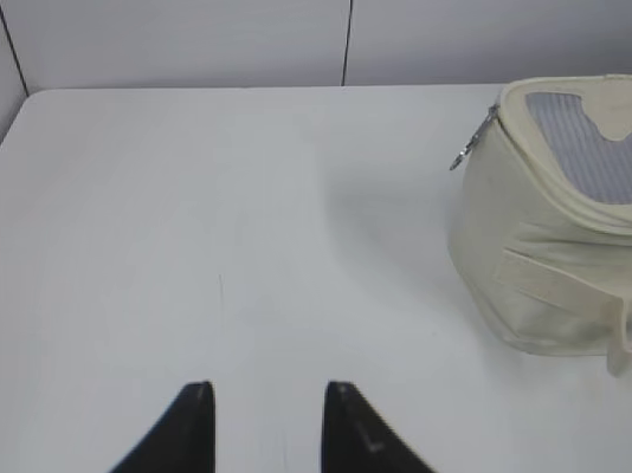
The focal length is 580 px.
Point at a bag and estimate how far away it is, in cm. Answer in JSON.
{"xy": [542, 235], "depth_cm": 36.8}
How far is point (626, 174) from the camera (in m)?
0.358
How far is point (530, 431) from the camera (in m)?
0.386
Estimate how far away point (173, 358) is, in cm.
42.9
